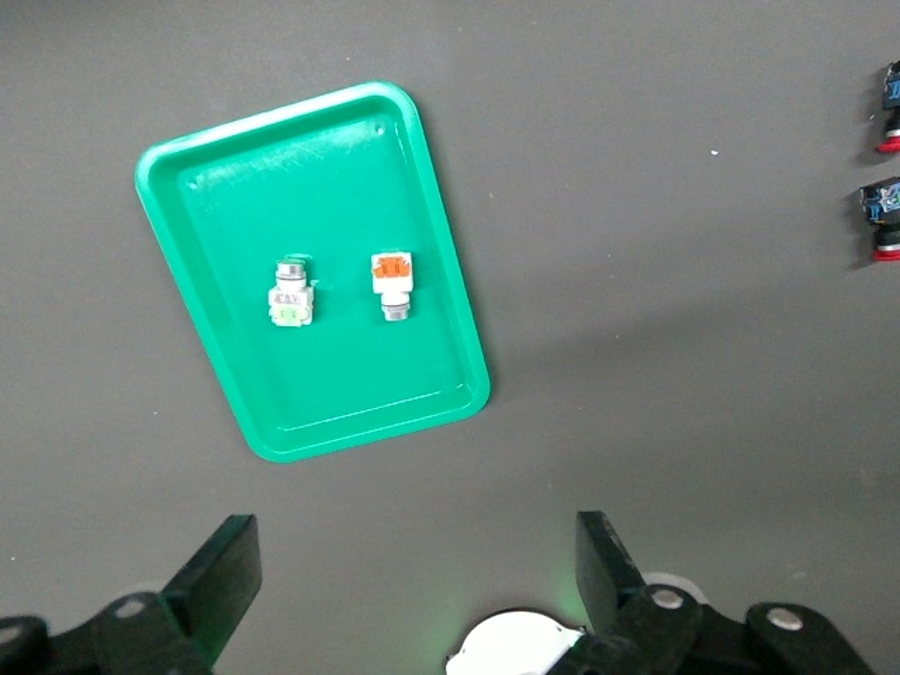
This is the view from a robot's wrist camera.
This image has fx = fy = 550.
Input: Relative to my fingertips, how far to the side is the green tray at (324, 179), in inches? A rough figure will do.
Output: Left 5 inches
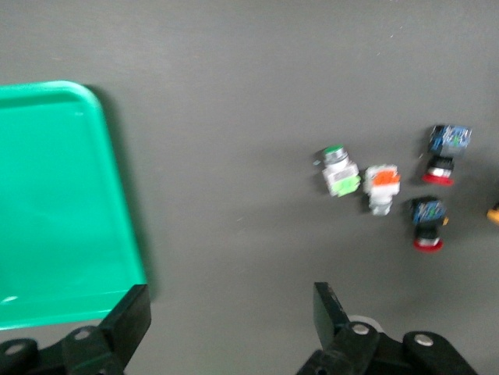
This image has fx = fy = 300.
Input: Relative to my fingertips, how far to the side is the green tray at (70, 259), in inches? A rough figure will do.
Output: Left 10 inches
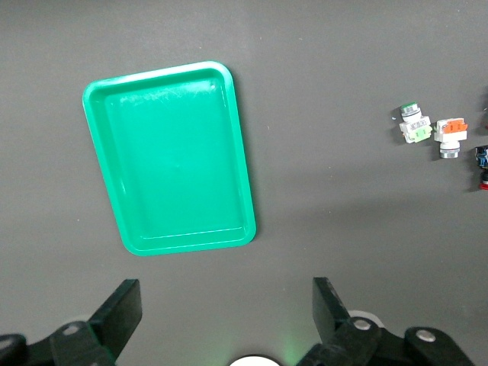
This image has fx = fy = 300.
Input: Relative to my fingertips, how far to the side is the green tray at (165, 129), in inches? A rough figure will do.
Output: Left 5 inches
